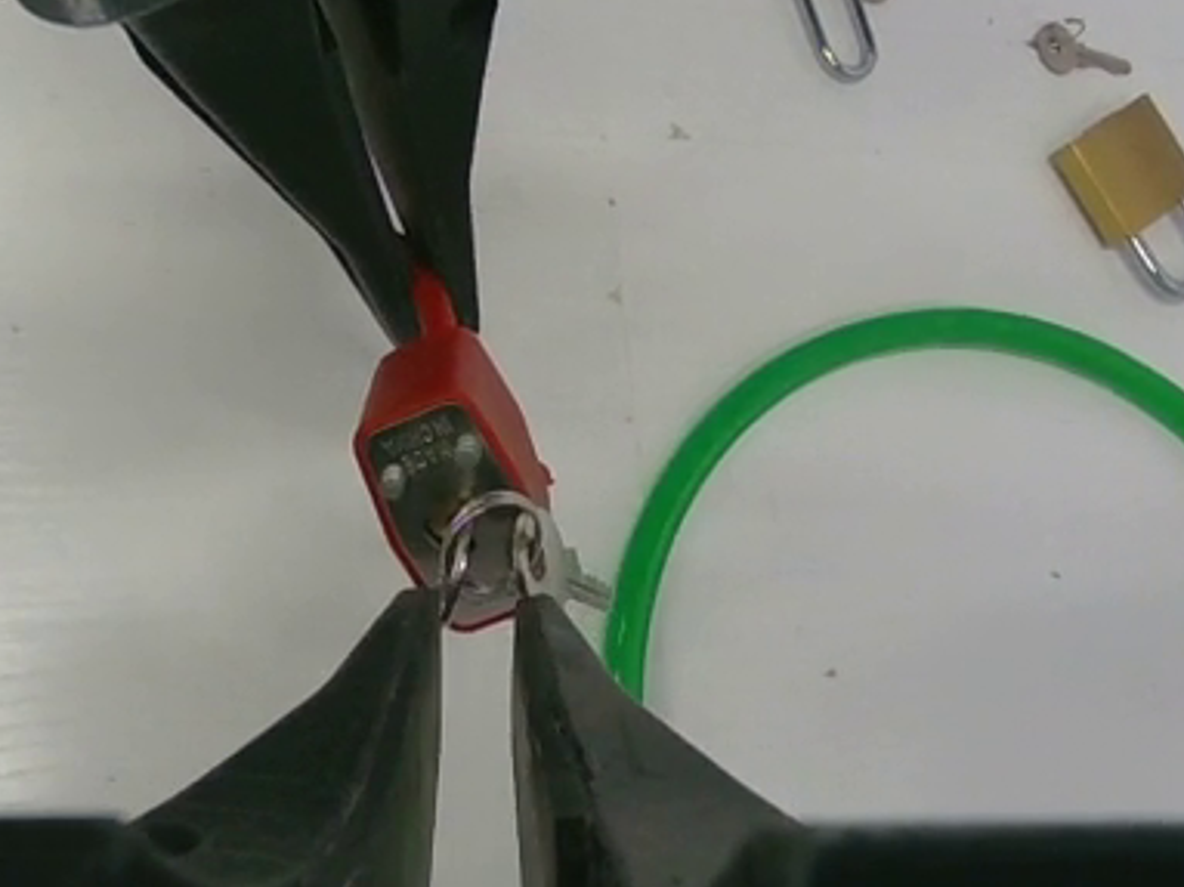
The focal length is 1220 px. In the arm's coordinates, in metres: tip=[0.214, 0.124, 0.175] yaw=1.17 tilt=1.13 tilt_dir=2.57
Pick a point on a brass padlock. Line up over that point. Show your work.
Brass padlock: at (1126, 168)
Going straight down, the gripper lands at: (263, 689)
Offset right in the picture ≈ 0.289 m
Offset up in the picture ≈ 0.181 m
Picture right, in the arm's axes = (cos(yaw), sin(yaw)) = (cos(1.17), sin(1.17)) = (0.390, 0.921)
Picture up, in the arm's axes = (-sin(yaw), cos(yaw)) = (-0.921, 0.390)
Move = offset right × picture right + offset up × picture up = 0.289 × (0.390, 0.921) + 0.181 × (-0.921, 0.390) = (-0.054, 0.337) m
Target = tip + move = (0.214, 0.124) + (-0.054, 0.337) = (0.160, 0.461) m
Length of the move = √((-0.054)² + 0.337²) = 0.341 m
Lined up to begin with (within 0.02 m)? 0.341 ≥ 0.02, so no
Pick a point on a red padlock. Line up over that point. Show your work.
Red padlock: at (446, 437)
Going straight down, the gripper lands at: (263, 689)
Offset right in the picture ≈ -0.004 m
Offset up in the picture ≈ 0.024 m
Picture right, in the arm's axes = (cos(yaw), sin(yaw)) = (cos(1.17), sin(1.17)) = (0.390, 0.921)
Picture up, in the arm's axes = (-sin(yaw), cos(yaw)) = (-0.921, 0.390)
Move = offset right × picture right + offset up × picture up = -0.004 × (0.390, 0.921) + 0.024 × (-0.921, 0.390) = (-0.024, 0.006) m
Target = tip + move = (0.214, 0.124) + (-0.024, 0.006) = (0.190, 0.130) m
Length of the move = √((-0.024)² + 0.006²) = 0.025 m
Lined up to begin with (within 0.02 m)? 0.025 ≥ 0.02, so no
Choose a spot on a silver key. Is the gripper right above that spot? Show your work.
Silver key: at (1058, 41)
Going straight down, the gripper lands at: (263, 689)
Offset right in the picture ≈ 0.277 m
Offset up in the picture ≈ 0.235 m
Picture right, in the arm's axes = (cos(yaw), sin(yaw)) = (cos(1.17), sin(1.17)) = (0.390, 0.921)
Picture up, in the arm's axes = (-sin(yaw), cos(yaw)) = (-0.921, 0.390)
Move = offset right × picture right + offset up × picture up = 0.277 × (0.390, 0.921) + 0.235 × (-0.921, 0.390) = (-0.108, 0.347) m
Target = tip + move = (0.214, 0.124) + (-0.108, 0.347) = (0.106, 0.471) m
Length of the move = √((-0.108)² + 0.347²) = 0.363 m
Lined up (within 0.02 m)? 0.363 ≥ 0.02, so no
